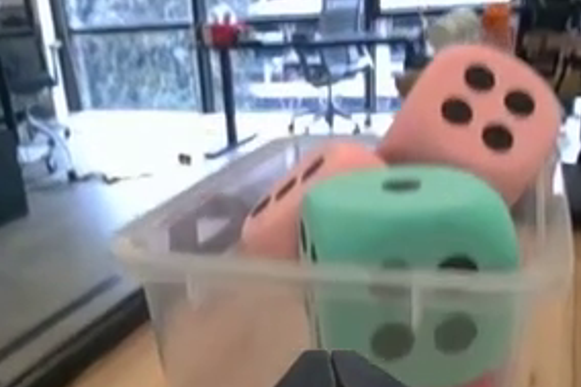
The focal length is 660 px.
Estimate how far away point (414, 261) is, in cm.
25.4
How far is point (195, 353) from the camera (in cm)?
29.2
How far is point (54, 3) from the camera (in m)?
5.574
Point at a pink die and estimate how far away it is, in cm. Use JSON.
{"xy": [477, 123], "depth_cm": 34.4}
